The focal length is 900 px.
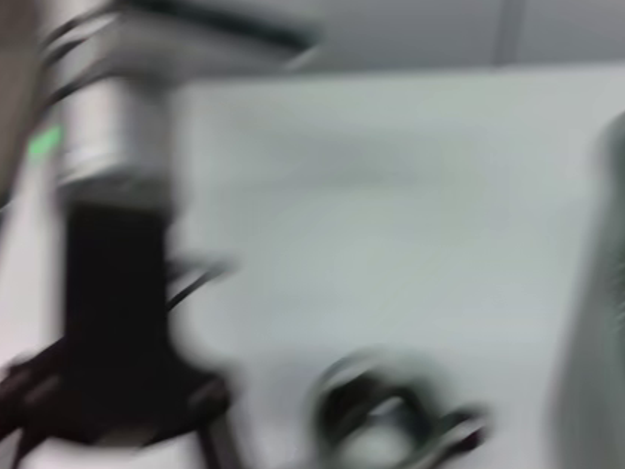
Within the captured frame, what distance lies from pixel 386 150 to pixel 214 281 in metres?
0.17

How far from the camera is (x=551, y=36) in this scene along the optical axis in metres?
0.74

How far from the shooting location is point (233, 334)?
21.99 inches

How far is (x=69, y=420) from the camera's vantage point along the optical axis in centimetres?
33.9

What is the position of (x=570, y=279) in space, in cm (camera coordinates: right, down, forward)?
(16.7, 2.9, 57.1)

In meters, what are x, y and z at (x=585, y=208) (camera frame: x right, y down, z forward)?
(0.189, -0.018, 0.613)

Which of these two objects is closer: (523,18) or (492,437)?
(492,437)

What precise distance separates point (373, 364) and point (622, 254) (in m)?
0.21

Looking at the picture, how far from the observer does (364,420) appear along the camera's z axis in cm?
49.7

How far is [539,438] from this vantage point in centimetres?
49.5

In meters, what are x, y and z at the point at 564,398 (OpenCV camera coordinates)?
(0.134, 0.087, 0.471)

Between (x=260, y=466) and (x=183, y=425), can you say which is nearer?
(x=183, y=425)

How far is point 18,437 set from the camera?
1.149 ft

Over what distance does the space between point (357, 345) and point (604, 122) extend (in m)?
0.28

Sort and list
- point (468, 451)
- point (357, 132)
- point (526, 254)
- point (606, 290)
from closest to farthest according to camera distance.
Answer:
point (606, 290), point (468, 451), point (526, 254), point (357, 132)

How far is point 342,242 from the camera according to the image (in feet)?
1.98

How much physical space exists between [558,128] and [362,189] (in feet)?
0.53

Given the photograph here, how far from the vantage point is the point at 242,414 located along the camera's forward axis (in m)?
0.52

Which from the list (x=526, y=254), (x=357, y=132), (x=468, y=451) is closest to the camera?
(x=468, y=451)

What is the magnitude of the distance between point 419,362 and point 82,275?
24.6cm

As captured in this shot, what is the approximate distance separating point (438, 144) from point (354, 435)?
0.836 ft

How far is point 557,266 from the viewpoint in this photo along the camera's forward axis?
0.58m

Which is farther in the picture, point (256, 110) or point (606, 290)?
point (256, 110)
